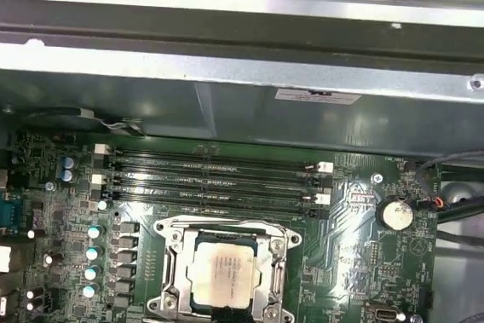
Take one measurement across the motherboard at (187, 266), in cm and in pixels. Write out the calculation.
True size ~ 28.9 cm
Opposite edges: (20, 262), (432, 272)
Apparent size = sqrt((432 - 20)**2 + (272 - 262)**2) = 412 px
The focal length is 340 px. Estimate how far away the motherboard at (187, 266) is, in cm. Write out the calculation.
Distance from the camera = focal length * true size / apparent size = 340 * 28.9 / 412 = 23.8 cm
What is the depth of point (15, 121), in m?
0.207
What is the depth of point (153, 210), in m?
0.243
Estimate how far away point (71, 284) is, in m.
0.246
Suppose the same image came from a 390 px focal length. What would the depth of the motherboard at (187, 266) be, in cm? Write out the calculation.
Distance from the camera = focal length * true size / apparent size = 390 * 28.9 / 412 = 27.4 cm
